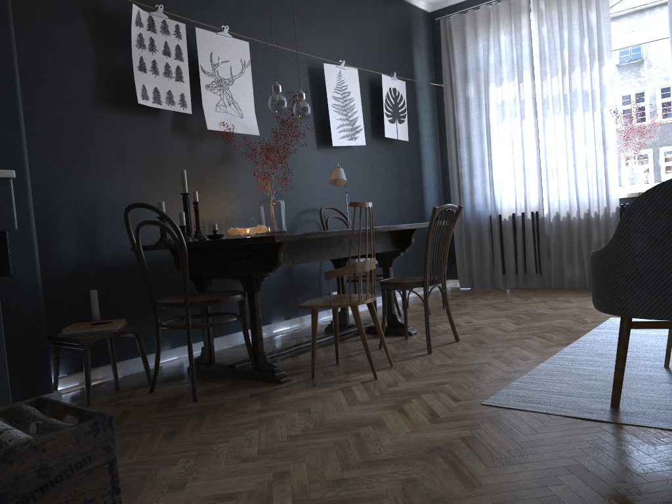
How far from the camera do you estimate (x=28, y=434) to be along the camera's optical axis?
4.60 feet

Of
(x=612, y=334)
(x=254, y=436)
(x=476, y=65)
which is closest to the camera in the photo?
(x=254, y=436)

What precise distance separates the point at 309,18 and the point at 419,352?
2.91 metres

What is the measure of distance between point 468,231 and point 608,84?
1855 millimetres

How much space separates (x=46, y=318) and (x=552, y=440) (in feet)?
8.11

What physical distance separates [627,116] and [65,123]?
15.4 ft

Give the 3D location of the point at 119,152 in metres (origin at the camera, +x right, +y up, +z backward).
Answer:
(-1.24, 0.62, -3.34)

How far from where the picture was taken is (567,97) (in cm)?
524

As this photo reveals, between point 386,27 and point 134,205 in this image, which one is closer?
point 134,205

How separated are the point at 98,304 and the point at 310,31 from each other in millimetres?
2777

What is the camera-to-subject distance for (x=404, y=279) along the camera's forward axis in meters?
3.43

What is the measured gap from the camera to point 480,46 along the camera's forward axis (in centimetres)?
575

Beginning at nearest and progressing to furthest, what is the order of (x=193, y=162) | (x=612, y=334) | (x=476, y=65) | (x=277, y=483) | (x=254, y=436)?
1. (x=277, y=483)
2. (x=254, y=436)
3. (x=612, y=334)
4. (x=193, y=162)
5. (x=476, y=65)

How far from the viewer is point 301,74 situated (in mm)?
4578

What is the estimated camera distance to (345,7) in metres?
5.05

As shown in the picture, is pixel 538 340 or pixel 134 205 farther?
pixel 538 340

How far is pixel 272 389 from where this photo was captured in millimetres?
2744

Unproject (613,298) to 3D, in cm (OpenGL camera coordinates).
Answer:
(95, -13, -200)

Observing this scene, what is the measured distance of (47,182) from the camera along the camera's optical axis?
3.01m

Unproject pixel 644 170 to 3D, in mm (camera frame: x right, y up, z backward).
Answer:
(2794, 817, -5265)

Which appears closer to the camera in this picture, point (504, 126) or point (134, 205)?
point (134, 205)

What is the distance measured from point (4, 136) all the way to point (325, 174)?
103 inches

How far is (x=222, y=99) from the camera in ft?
12.5
